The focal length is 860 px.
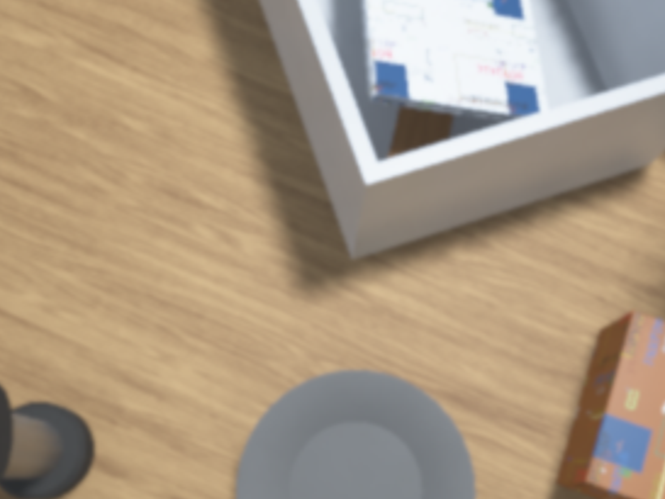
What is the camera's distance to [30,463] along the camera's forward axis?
53.5cm

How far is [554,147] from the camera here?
1.862ft

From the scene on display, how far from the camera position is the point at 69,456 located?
0.593 m

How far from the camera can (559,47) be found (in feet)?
2.385
